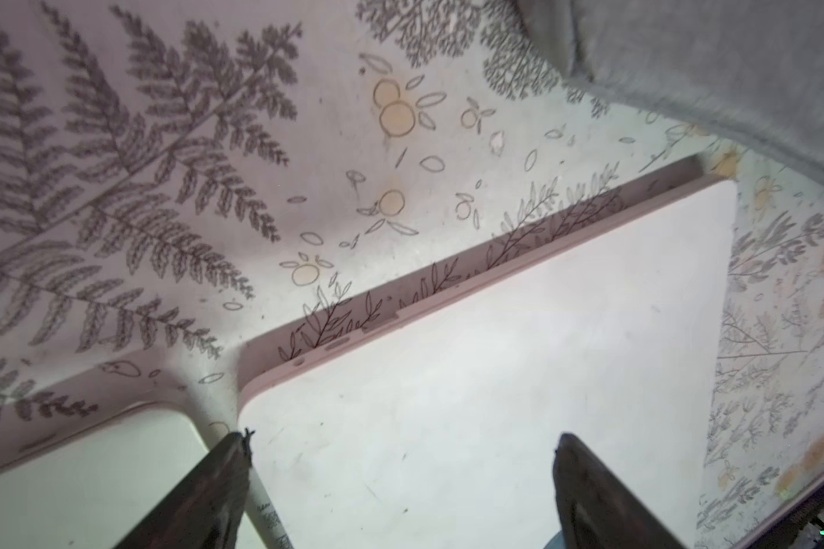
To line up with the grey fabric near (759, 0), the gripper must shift right.
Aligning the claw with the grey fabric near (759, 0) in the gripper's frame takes 100 mm right and 90 mm up.
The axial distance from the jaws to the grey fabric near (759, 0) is 63 mm.
